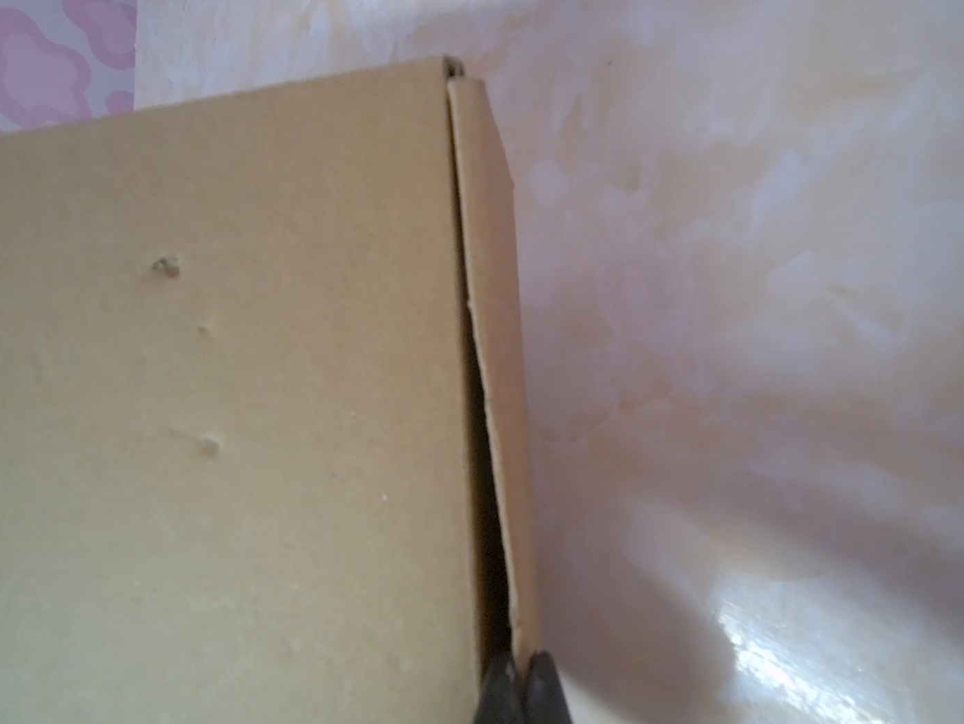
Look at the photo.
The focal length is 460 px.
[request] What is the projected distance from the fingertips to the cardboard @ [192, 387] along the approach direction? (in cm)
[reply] 3.1
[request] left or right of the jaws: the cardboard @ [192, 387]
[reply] left
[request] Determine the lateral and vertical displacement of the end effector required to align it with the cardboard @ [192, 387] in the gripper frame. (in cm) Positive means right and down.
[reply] (-6.9, -4.8)
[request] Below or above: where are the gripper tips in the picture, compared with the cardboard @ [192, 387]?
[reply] below
